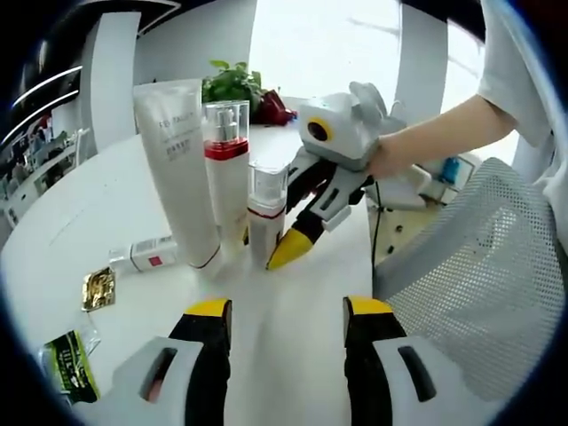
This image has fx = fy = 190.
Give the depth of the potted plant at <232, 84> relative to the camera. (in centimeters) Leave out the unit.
65.4
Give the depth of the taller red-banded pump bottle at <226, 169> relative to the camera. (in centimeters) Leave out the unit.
15.1
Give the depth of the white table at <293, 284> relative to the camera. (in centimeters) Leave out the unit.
19.3
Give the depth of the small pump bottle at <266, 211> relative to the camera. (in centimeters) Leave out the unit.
14.5
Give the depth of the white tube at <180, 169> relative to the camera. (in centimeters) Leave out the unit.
10.9
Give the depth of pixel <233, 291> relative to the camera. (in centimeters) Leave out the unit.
17.8
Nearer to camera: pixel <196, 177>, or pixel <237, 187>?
pixel <196, 177>
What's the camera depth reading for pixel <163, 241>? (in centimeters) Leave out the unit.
18.1
